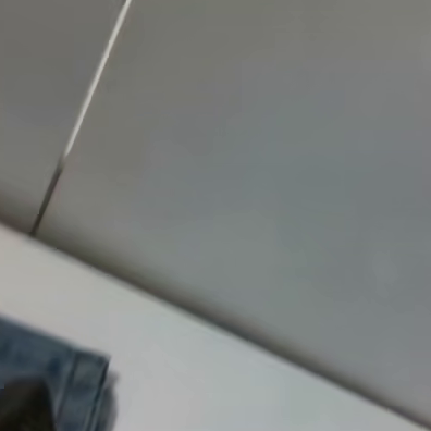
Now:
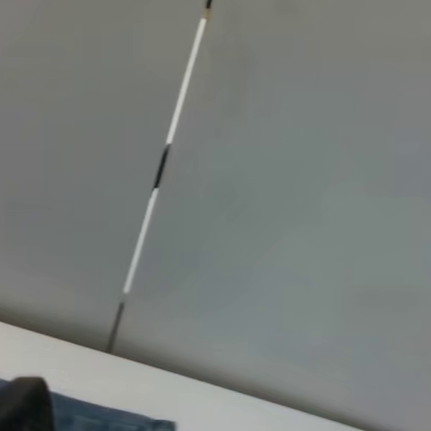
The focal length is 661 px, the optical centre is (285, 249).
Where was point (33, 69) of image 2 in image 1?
out of view
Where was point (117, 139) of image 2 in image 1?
out of view
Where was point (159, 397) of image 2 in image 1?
[90, 317]
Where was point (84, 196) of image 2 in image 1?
out of view
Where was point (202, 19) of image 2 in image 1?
out of view
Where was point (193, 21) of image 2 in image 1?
out of view
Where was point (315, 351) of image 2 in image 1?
[317, 291]
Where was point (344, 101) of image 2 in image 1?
out of view
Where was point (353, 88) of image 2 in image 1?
out of view
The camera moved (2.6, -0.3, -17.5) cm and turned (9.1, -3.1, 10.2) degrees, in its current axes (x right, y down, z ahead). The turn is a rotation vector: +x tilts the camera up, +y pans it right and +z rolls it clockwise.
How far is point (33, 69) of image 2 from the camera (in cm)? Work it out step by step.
Match in image 1: out of view, so can't triangulate
Depth by eye ≈ 41.5 cm
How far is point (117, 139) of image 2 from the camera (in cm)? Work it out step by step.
Match in image 1: out of view, so can't triangulate
Depth by eye ≈ 44.6 cm
